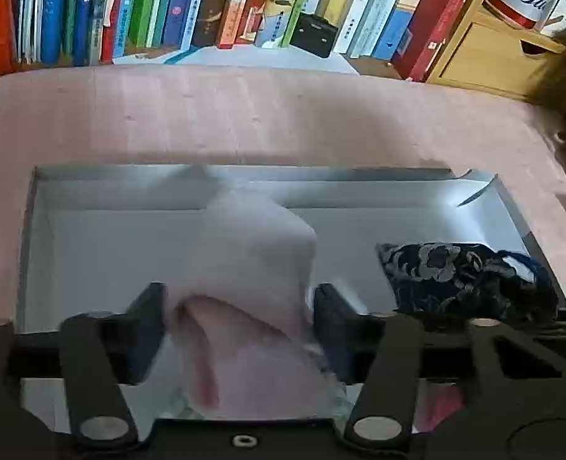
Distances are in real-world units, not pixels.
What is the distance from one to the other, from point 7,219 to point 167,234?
0.085 m

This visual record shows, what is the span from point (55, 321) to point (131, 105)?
0.513 feet

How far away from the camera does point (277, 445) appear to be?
0.200 feet

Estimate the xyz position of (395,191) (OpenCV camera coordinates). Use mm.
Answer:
(71, -23, 285)

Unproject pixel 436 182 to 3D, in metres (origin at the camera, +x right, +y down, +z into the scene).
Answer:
(0.101, -0.029, 0.294)

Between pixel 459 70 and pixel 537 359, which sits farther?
pixel 459 70

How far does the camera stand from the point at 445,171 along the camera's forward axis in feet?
0.987

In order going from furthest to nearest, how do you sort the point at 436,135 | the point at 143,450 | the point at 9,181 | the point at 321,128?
1. the point at 436,135
2. the point at 321,128
3. the point at 9,181
4. the point at 143,450

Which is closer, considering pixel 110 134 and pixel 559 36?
pixel 110 134

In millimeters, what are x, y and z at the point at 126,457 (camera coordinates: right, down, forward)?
(-20, 32, 56)

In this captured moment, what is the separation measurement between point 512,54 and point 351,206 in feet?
0.973

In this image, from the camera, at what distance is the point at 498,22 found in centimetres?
38.5

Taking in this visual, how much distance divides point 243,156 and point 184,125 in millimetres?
44

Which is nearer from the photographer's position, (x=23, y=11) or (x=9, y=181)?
(x=9, y=181)

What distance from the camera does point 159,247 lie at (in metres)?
0.228

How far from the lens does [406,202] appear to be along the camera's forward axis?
0.296 metres

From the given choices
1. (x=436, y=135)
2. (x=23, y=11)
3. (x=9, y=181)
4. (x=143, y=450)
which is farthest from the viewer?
(x=436, y=135)

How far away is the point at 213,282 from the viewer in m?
0.134

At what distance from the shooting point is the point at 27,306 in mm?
163

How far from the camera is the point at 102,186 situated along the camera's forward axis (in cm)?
21.6

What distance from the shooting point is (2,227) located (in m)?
0.205

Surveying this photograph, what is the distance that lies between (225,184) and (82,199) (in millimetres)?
75

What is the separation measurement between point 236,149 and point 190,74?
0.078 m
